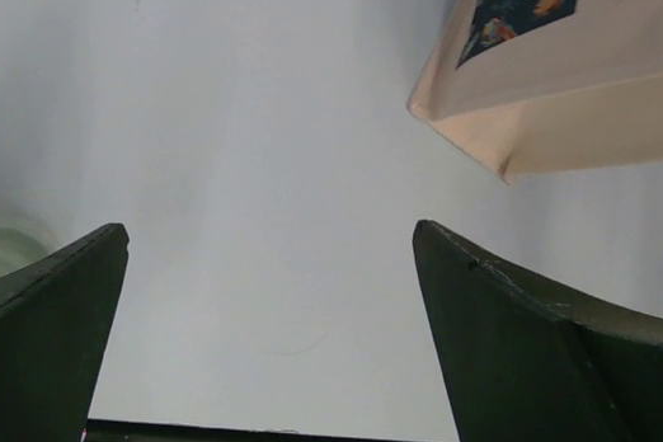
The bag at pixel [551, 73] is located 300 mm from the end effector's fingertips.
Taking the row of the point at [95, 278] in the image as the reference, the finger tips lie above it.
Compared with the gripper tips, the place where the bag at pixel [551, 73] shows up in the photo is higher.
